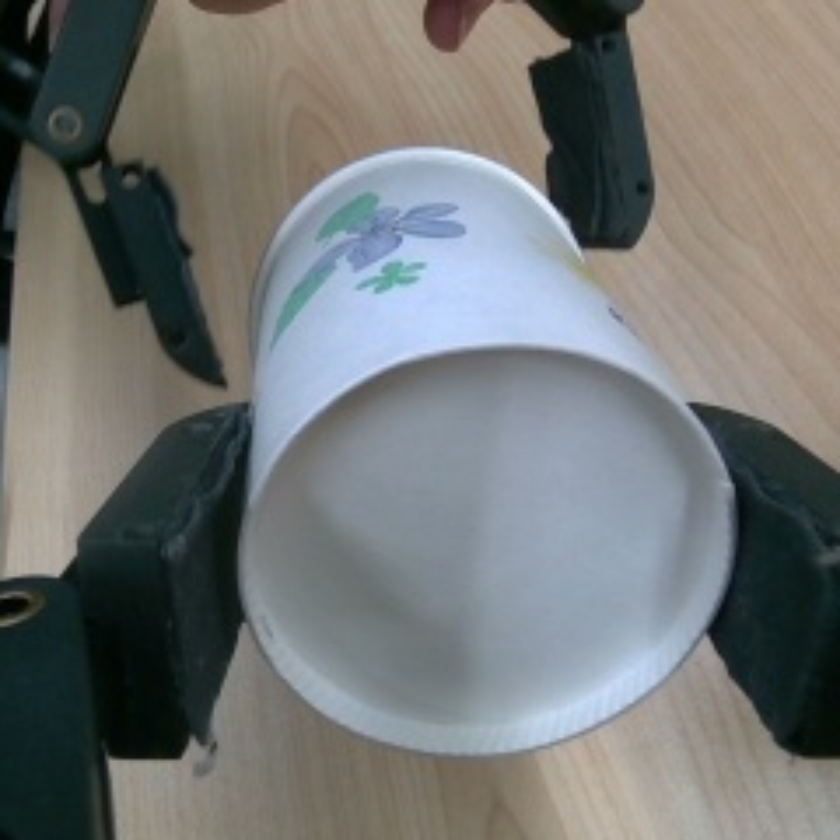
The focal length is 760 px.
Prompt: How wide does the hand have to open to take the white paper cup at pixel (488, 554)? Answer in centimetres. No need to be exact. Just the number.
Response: 5

